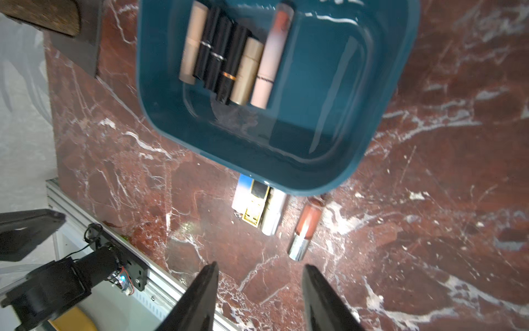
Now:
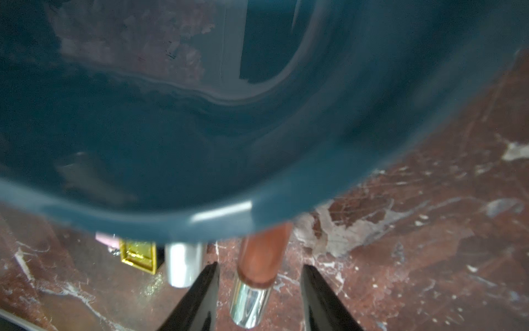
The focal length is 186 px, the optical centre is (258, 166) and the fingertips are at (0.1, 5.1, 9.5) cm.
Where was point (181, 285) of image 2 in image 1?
[267, 234]
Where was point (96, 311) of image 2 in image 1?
[200, 255]
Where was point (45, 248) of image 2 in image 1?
[187, 212]
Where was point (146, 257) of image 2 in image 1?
[254, 219]
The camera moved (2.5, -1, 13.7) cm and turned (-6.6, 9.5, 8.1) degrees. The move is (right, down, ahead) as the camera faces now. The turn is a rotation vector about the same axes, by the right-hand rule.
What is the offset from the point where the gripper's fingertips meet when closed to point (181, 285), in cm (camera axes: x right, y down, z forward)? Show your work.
In image 1: (267, 234)
Lens distortion: small
With the camera's turn undone = (267, 234) rotated by (6.6, -9.5, -8.1) degrees = (244, 211)
Shift in y = 211 - 285 = -74 px
Pixels from centre = 211 - 166 = 45 px
Depth = (focal length * move down - pixels from centre * move ahead) / shift = (186 * (-1) - 45 * 13.7) / (-74) = (-186 - 616.5) / (-74) = -802.5 / (-74) = 10.8 cm
Right of the camera ~ -4.5 cm
Down from the camera ~ 6.4 cm
Offset = (right, down, depth) - fingertips = (-4.5, 6.4, 10.8) - (0.1, 5.1, 9.5) = (-4.6, 1.3, 1.3) cm
Would the fingertips close on that exact spot? maybe
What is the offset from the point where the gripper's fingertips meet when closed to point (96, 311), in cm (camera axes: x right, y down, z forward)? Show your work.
In image 1: (200, 255)
Lens distortion: small
With the camera's turn undone = (200, 255) rotated by (6.6, -9.5, -8.1) degrees = (180, 244)
Shift in x = 180 - 96 = 84 px
Pixels from centre = 180 - 258 = -78 px
Depth = (focal length * move right - pixels from centre * move ahead) / shift = (186 * 2.5 - (-78) * 13.7) / 84 = (465 - (-1068.6)) / 84 = 1533.6 / 84 = 18.3 cm
Right of the camera ~ -15.9 cm
Down from the camera ~ 13.3 cm
Offset = (right, down, depth) - fingertips = (-15.9, 13.3, 18.3) - (0.1, 5.1, 9.5) = (-16.0, 8.2, 8.8) cm
Would the fingertips close on that exact spot? no
